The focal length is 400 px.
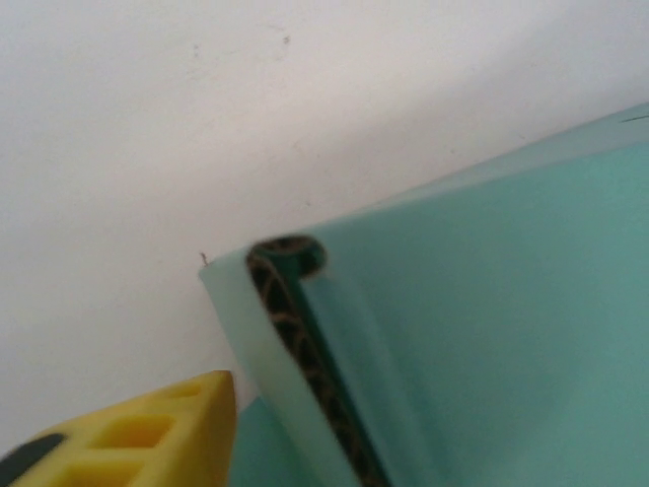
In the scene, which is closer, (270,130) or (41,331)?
(41,331)

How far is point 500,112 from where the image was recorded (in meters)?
0.168

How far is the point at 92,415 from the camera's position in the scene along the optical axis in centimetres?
7.0

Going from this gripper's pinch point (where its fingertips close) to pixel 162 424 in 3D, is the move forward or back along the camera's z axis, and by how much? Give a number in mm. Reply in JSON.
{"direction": "back", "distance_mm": 23}

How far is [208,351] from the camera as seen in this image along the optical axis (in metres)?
0.125

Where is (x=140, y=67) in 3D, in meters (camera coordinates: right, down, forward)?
(-0.071, -0.070, 0.156)

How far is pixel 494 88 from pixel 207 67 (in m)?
0.122

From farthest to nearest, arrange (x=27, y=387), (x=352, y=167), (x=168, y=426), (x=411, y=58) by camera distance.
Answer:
(x=411, y=58) → (x=352, y=167) → (x=27, y=387) → (x=168, y=426)

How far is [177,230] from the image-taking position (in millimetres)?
136

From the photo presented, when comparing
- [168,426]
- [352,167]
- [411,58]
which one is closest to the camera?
[168,426]

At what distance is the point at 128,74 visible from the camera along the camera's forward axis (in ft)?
0.506

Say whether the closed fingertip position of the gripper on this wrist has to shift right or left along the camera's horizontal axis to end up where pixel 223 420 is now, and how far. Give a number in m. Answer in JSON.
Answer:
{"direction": "left", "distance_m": 0.022}

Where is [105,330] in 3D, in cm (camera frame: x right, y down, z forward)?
(-6.7, 2.7, 12.3)

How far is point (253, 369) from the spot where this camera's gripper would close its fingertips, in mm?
36

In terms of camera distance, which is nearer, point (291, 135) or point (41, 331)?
point (41, 331)

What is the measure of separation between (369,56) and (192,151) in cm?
8.6

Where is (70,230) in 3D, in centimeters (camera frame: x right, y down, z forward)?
(-8.4, -0.4, 13.2)

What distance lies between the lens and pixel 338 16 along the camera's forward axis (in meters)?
0.175

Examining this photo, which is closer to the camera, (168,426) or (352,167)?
(168,426)

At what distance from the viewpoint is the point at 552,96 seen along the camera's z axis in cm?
17.4

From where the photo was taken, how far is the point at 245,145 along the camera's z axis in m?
0.149

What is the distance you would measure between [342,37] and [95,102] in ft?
0.340

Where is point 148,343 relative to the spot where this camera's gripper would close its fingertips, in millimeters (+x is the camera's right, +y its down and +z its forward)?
(-56, -3, 30)

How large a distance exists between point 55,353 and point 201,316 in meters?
0.044

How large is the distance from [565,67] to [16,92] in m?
0.229

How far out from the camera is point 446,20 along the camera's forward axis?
0.596 ft

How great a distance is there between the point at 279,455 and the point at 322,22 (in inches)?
6.66
